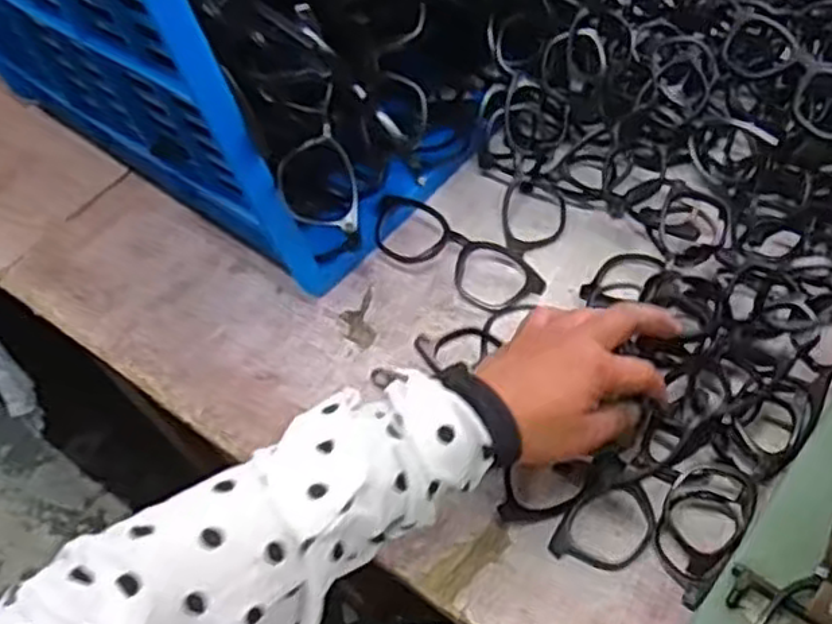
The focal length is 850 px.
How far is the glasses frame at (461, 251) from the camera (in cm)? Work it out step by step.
Edge pixels: (378, 223), (544, 292)
Real span ~ 13.1 cm
Span in the image = sqrt((544 - 378)**2 + (292 - 223)**2) = 180 px
Depth = focal length * real span / span in the image = 850 * 13.1 / 180 = 61.9 cm
